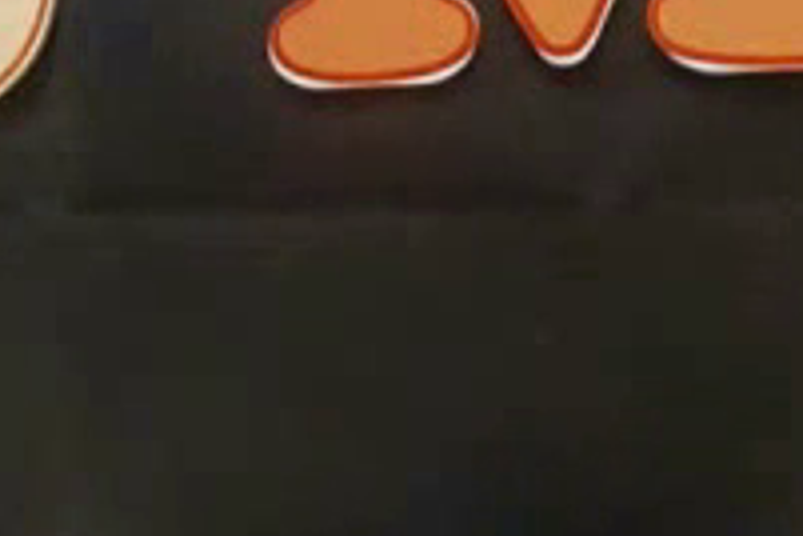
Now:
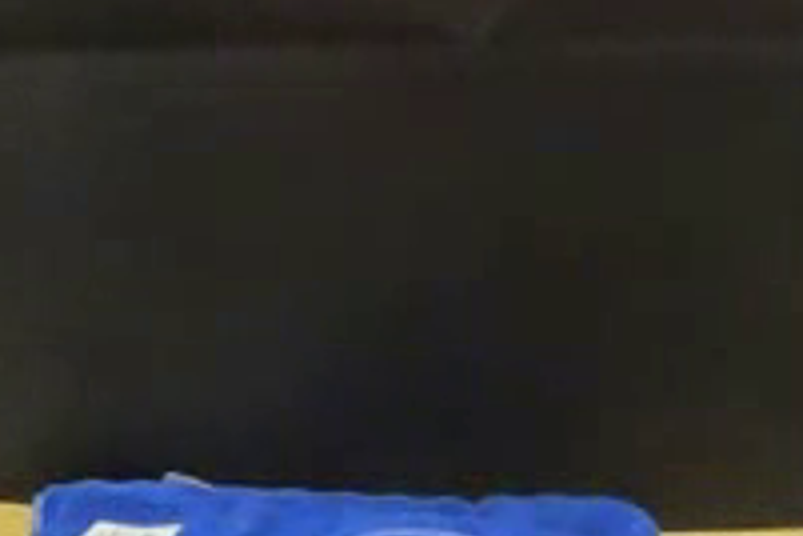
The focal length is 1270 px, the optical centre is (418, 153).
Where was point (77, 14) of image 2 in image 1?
[202, 173]
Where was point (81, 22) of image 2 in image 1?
[206, 181]
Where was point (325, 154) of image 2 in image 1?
[458, 307]
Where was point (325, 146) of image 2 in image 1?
[458, 299]
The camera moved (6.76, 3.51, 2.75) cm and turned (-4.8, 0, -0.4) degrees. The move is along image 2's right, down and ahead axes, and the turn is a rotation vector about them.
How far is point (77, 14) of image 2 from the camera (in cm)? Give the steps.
Same point in image 1: (202, 173)
Lens distortion: too large to triangulate
Depth: about 66.3 cm
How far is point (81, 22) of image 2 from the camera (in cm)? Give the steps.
Same point in image 1: (206, 181)
Lens distortion: too large to triangulate
Depth: about 66.3 cm
